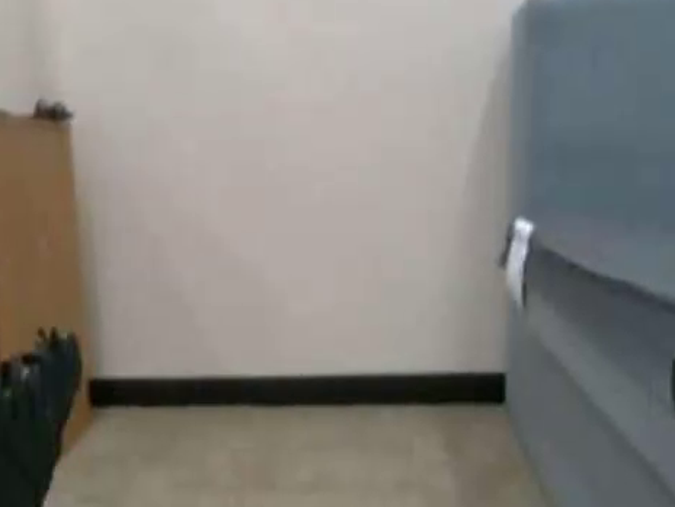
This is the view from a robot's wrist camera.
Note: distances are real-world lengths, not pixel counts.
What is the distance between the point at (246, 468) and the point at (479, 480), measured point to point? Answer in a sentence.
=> The point at (479, 480) lies at a distance from the point at (246, 468) of about 1.3 feet.
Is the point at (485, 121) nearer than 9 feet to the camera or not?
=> yes
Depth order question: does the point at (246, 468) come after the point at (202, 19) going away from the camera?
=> no
